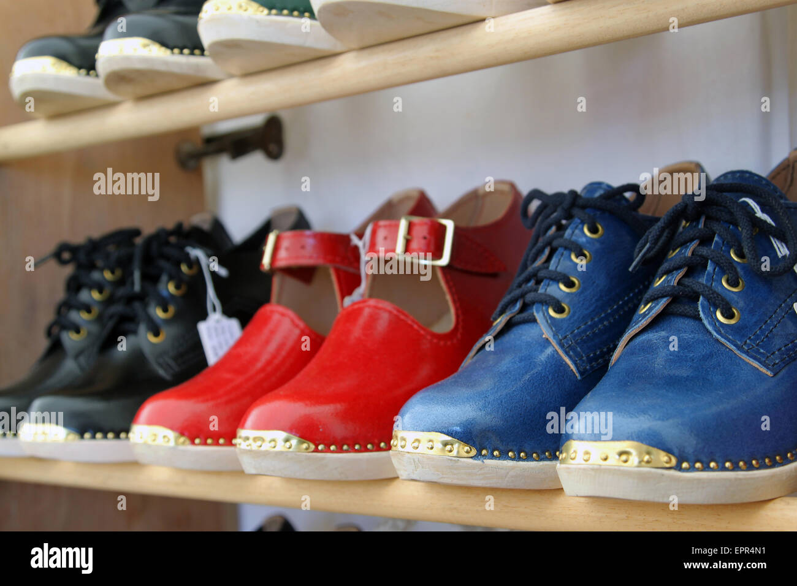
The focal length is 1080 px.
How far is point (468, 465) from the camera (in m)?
0.474
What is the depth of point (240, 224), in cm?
85.6
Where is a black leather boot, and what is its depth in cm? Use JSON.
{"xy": [153, 334], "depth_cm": 65.2}
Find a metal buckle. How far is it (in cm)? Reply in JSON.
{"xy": [406, 236], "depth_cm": 56.7}
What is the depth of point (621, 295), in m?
0.525
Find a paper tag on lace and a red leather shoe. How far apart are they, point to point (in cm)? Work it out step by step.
Paper tag on lace: pixel (217, 336), depth: about 65.3 cm
Red leather shoe: pixel (260, 347), depth: about 61.2 cm
Difference across the image: about 3.2 cm
Depth difference = 65.3 - 61.2 = 4.1 cm
Distance = sqrt(difference across the image^2 + depth difference^2) = sqrt(3.2^2 + 4.1^2) = 5.2 cm
